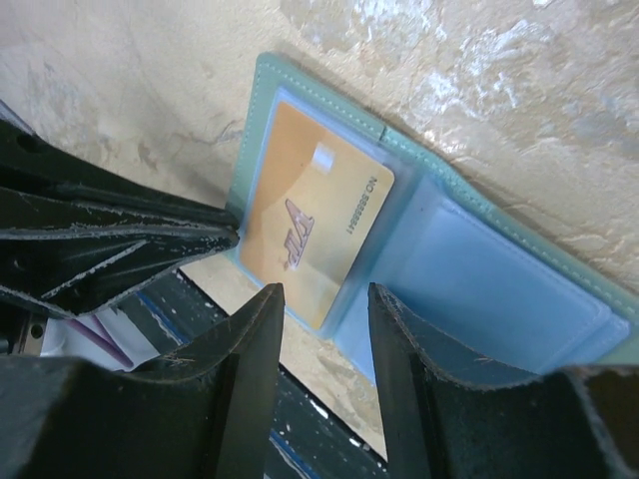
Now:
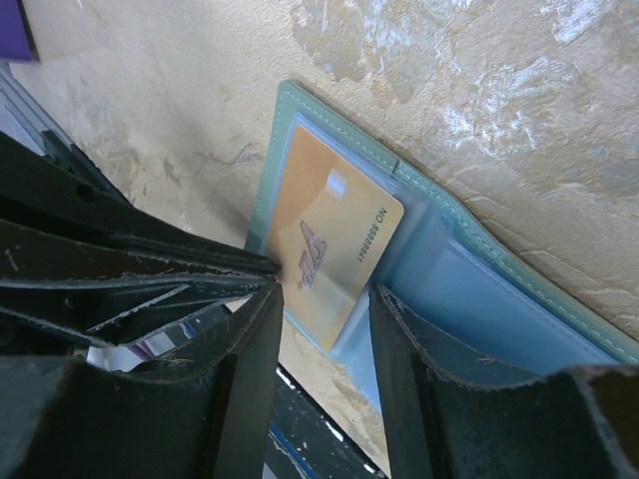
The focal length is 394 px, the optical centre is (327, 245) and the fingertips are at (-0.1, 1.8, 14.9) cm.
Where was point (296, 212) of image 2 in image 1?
[280, 190]
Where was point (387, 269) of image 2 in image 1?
[380, 235]
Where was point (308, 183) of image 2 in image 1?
[293, 159]
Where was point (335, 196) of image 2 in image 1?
[323, 170]
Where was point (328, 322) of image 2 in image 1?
[316, 302]
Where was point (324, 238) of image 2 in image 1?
[312, 213]
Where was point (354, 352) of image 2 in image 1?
[343, 323]
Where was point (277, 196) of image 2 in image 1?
[259, 174]
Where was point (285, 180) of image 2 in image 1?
[267, 157]
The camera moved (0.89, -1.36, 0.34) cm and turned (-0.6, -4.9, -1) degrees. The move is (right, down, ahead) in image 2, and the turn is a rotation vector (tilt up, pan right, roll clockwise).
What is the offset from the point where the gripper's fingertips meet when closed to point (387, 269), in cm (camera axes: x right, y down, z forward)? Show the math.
Match in image 1: (380, 235)
Lens distortion: small
Corrected for the turn = (380, 235) rotated by (0.6, 4.9, 1) degrees = (415, 232)
Disparity in y = 232 - 269 = -37 px
Pixels from centre = 232 - 245 = -13 px
Depth = (focal length × move down - pixels from centre × move ahead) / disparity = (394 × (-1.36) - (-13) × 0.34) / (-37) = (-535.84 - (-4.42)) / (-37) = -531.42 / (-37) = 14.4 cm
Right of the camera = (x - centre x) × depth / focal length = (387 - 327) × 14.4 / 394 = 2.2 cm
Down from the camera = (y - centre y) × depth / focal length = (269 - 245) × 14.4 / 394 = 0.9 cm
Offset = (right, down, depth) - fingertips = (2.2, 0.9, 14.4) - (-0.1, 1.8, 14.9) = (2.3, -0.9, -0.5) cm
Between the fingers? maybe
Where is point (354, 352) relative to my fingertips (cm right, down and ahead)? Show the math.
Match in image 1: (343, 323)
Lens distortion: small
Corrected for the turn = (343, 323) rotated by (0.6, 4.9, 1) degrees = (376, 320)
Disparity in y = 320 - 352 = -32 px
Pixels from centre = 320 - 245 = 75 px
Depth = (focal length × move down - pixels from centre × move ahead) / disparity = (394 × (-1.36) - 75 × 0.34) / (-32) = (-535.84 - 25.5) / (-32) = -561.34 / (-32) = 17.5 cm
Right of the camera = (x - centre x) × depth / focal length = (354 - 327) × 17.5 / 394 = 1.2 cm
Down from the camera = (y - centre y) × depth / focal length = (352 - 245) × 17.5 / 394 = 4.8 cm
Offset = (right, down, depth) - fingertips = (1.2, 4.8, 17.5) - (-0.1, 1.8, 14.9) = (1.3, 3.0, 2.6) cm
Between the fingers? no
